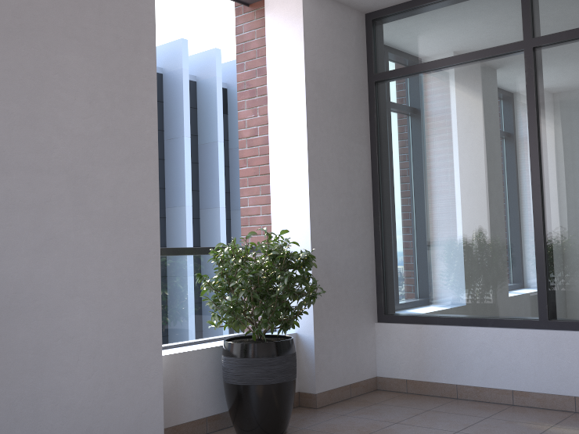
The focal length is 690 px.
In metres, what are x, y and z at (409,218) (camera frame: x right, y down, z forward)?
(0.89, 0.01, 5.15)

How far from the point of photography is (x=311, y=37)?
191 inches

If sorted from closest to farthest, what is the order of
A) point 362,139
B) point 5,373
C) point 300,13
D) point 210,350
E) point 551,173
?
point 5,373 < point 210,350 < point 551,173 < point 300,13 < point 362,139

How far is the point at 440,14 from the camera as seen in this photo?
502cm

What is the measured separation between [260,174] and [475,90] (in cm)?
163

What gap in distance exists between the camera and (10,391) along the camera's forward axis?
3037 millimetres

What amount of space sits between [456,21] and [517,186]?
128 centimetres

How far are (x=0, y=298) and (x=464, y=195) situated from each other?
3.14m

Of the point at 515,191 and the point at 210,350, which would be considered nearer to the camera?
the point at 210,350

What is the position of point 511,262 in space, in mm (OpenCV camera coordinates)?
(1489, 304, 4645)

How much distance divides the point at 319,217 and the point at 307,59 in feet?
3.63

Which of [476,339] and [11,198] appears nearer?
[11,198]

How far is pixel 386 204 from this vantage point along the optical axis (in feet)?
17.3

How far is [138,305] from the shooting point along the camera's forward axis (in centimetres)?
358

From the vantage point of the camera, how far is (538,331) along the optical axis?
4452 mm

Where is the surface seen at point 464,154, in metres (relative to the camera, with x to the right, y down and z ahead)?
(1.23, -0.44, 4.88)

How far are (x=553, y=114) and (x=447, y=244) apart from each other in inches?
45.0

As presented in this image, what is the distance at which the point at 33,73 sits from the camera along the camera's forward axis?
3208mm

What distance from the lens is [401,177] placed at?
17.1 ft

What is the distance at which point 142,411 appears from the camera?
357 centimetres

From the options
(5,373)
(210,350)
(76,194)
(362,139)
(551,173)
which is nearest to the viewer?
(5,373)

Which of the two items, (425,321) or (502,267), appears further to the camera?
(425,321)

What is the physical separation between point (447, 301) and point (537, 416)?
1013 millimetres
